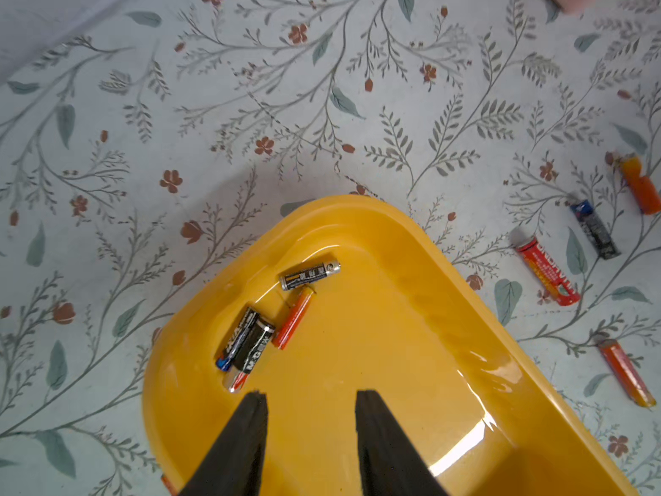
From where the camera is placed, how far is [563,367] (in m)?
0.20

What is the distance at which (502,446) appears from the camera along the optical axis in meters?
0.20

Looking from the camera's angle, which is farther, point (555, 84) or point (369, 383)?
point (555, 84)

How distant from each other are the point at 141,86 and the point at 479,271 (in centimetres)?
28.3

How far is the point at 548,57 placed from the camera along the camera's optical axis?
224 mm

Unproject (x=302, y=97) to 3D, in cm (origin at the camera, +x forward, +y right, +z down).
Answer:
(21.5, -2.2, -10.7)

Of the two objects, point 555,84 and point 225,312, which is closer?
point 225,312

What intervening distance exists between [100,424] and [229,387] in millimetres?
96

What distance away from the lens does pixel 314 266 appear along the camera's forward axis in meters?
0.20

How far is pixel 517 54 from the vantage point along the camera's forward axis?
223 mm

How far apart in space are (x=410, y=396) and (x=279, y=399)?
3.46 inches

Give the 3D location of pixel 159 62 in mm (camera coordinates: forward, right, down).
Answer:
(213, -132, -134)

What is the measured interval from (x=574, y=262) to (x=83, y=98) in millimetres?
380

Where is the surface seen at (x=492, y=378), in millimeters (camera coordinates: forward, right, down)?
(175, 97, 73)

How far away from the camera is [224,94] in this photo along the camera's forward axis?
0.21m

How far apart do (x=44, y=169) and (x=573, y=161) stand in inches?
15.46

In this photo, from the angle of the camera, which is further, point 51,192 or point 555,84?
point 555,84

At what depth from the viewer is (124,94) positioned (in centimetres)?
21.0

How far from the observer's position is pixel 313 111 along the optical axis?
0.21 m

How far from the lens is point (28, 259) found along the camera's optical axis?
7.75 inches

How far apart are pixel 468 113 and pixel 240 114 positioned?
172mm
